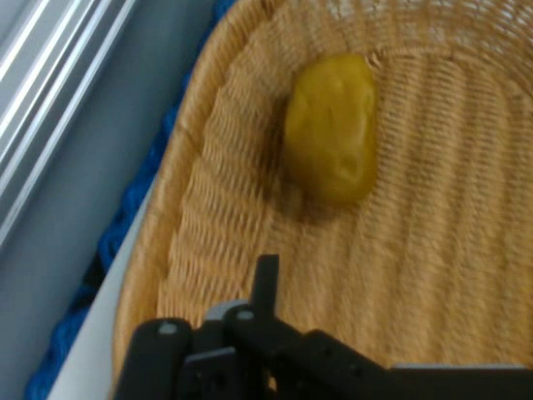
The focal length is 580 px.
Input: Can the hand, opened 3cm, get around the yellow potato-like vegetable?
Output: no
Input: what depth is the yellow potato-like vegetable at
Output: around 33.3cm
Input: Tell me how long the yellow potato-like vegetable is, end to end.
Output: around 9.0cm
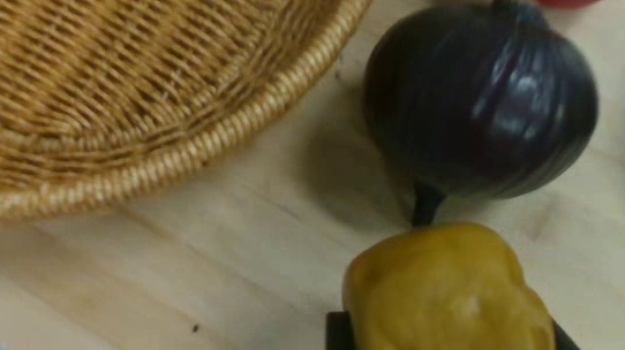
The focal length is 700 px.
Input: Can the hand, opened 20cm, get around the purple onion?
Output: yes
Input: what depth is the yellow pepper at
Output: around 15.3cm
